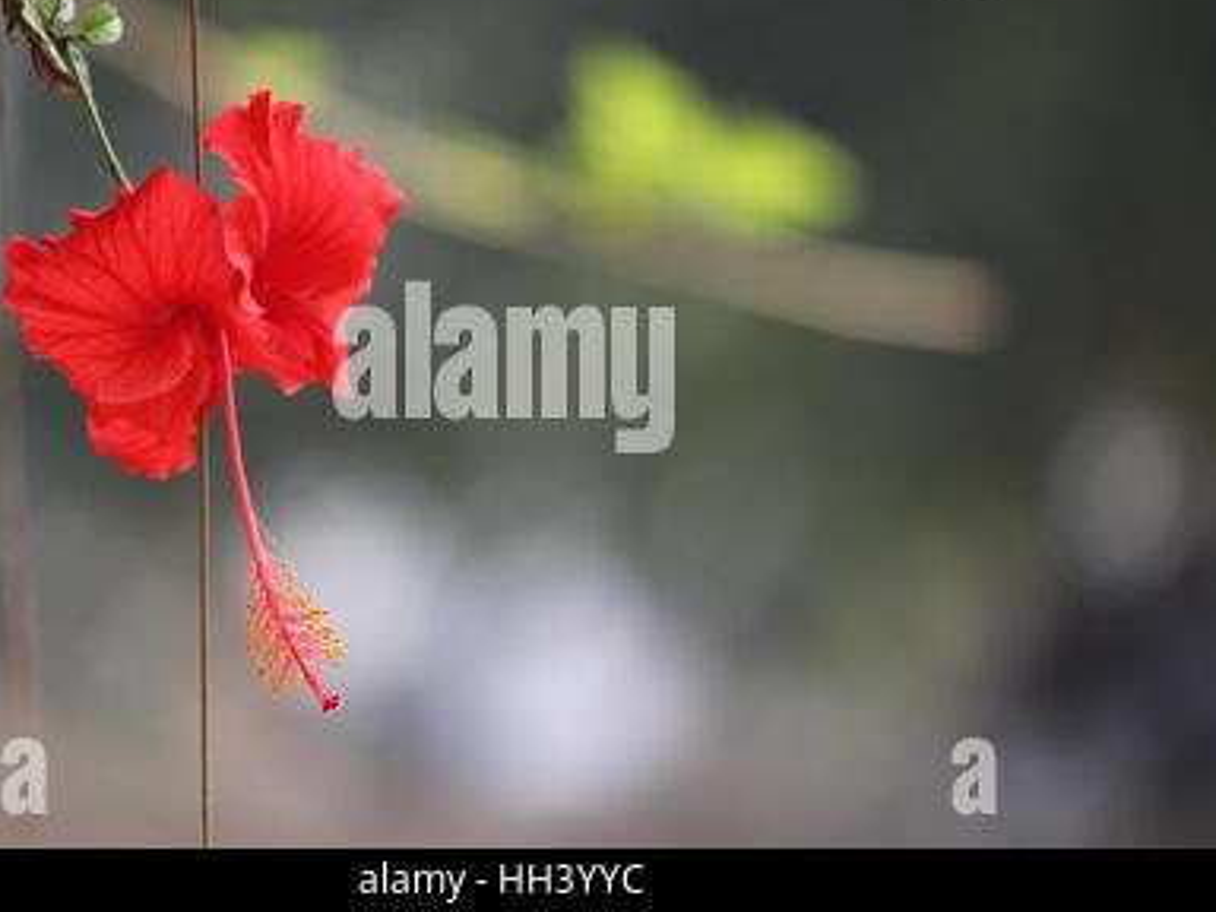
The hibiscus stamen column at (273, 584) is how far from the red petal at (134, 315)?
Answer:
Roughly 7.1 centimetres.
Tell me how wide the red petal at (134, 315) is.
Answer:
Roughly 5.0 centimetres.
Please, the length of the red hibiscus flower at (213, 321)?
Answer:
Roughly 13.0 centimetres.
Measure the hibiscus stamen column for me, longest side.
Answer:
Roughly 9.0 centimetres.
